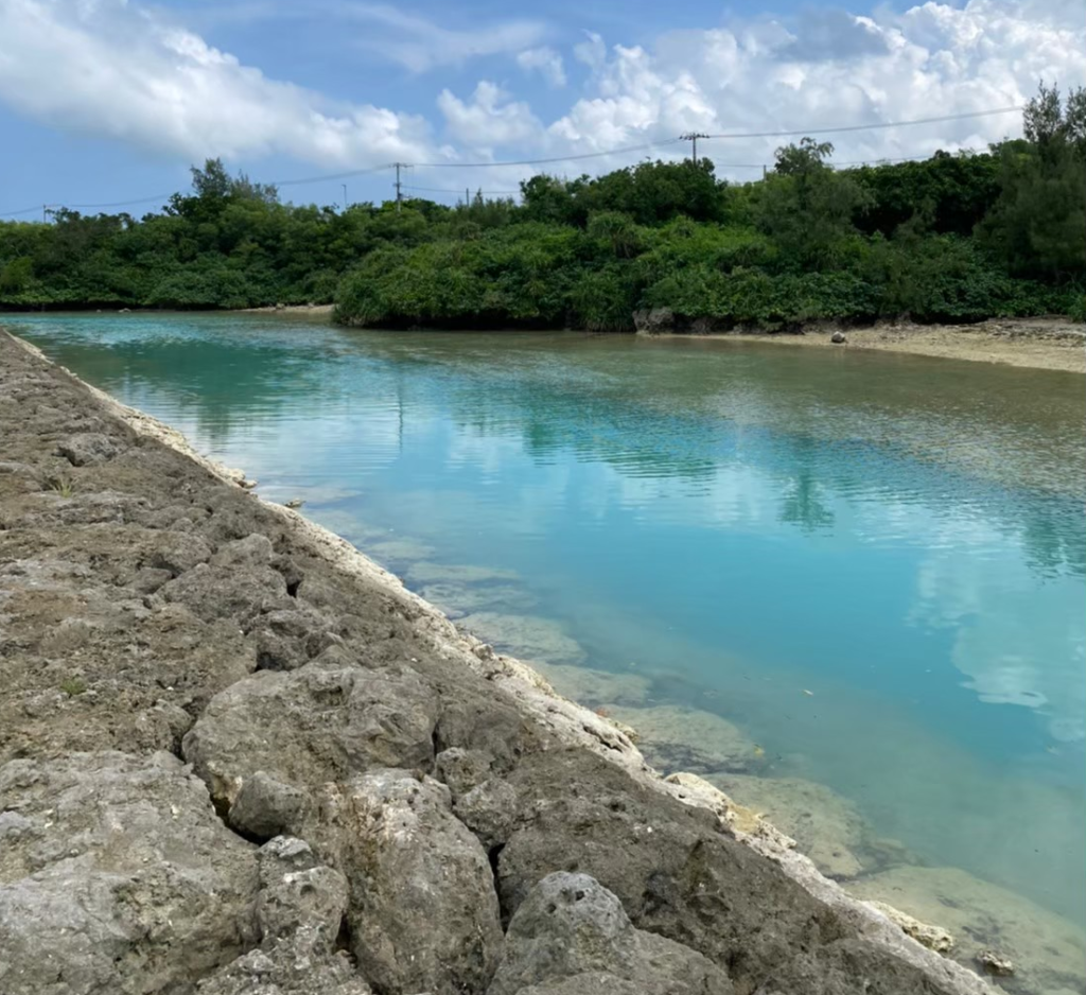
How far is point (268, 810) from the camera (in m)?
2.83
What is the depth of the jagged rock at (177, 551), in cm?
523.8
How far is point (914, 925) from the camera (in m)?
3.82
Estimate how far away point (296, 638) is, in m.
4.21
